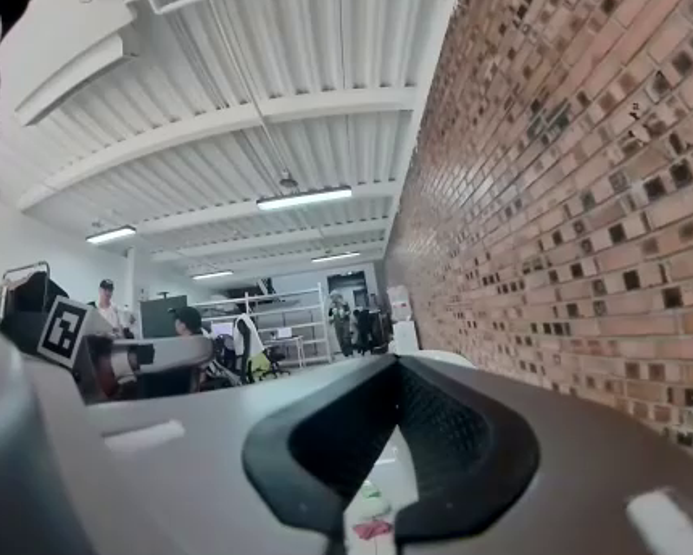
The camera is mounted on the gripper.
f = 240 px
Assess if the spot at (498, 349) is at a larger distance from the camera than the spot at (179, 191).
No.
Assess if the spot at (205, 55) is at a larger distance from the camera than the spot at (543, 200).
Yes.
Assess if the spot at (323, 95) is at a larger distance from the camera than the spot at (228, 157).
No.
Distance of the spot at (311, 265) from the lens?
Roughly 16.1 feet.
